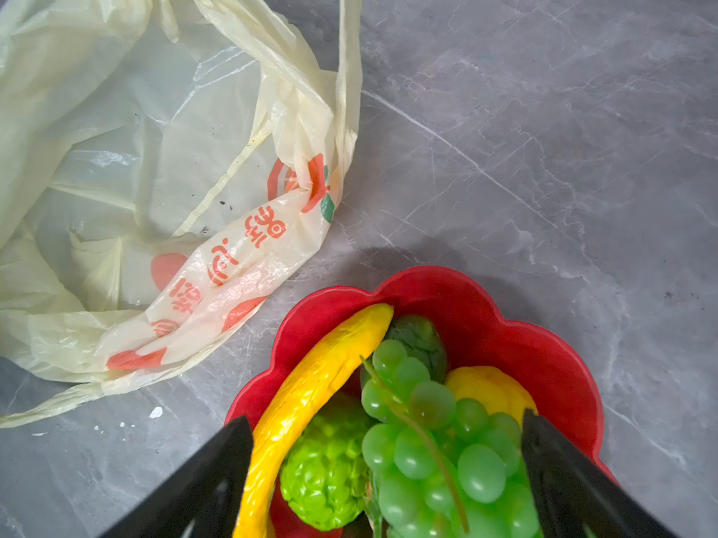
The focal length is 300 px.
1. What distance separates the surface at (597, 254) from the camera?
About 217 millimetres
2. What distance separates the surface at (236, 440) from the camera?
About 89 millimetres
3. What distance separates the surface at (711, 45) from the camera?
About 210 millimetres
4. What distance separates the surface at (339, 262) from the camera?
About 265 millimetres
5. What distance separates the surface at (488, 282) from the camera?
About 234 millimetres
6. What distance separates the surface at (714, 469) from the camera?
About 188 millimetres
